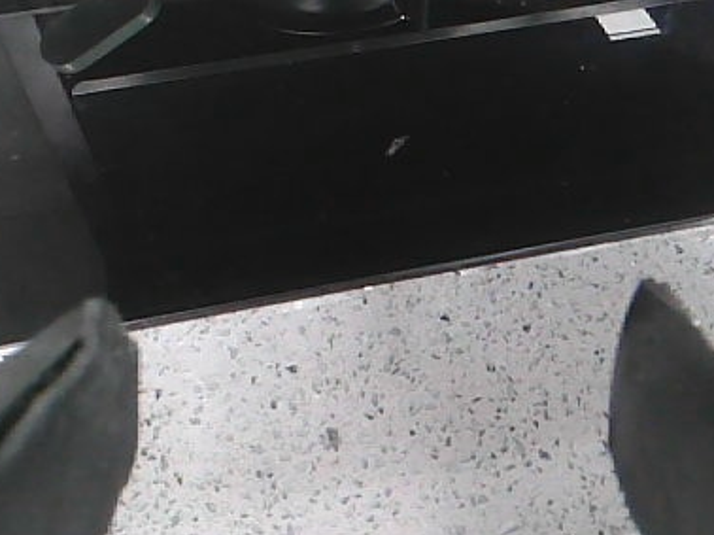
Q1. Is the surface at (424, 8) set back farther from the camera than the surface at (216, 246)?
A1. Yep

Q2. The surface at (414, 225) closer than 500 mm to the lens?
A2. Yep

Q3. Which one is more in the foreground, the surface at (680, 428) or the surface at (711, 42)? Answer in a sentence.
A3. Of the surface at (711, 42) and the surface at (680, 428), the one nearer the lens is the surface at (680, 428).

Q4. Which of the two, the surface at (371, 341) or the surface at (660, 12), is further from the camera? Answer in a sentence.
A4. Between the surface at (660, 12) and the surface at (371, 341), the one that lies farther from the camera is the surface at (660, 12).

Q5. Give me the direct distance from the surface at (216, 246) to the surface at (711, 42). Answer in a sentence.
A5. As the crow flies, the surface at (216, 246) to the surface at (711, 42) is 190 mm.

